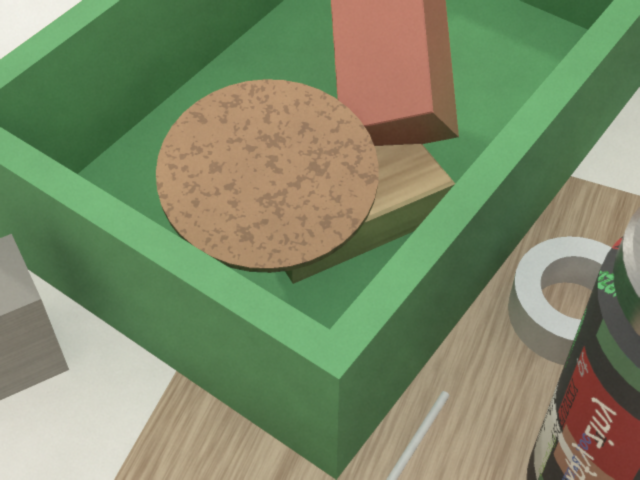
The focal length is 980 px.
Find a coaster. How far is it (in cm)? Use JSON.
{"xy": [267, 175], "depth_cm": 39.5}
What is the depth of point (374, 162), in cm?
39.9
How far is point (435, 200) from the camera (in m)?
0.427
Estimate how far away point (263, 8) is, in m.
0.526
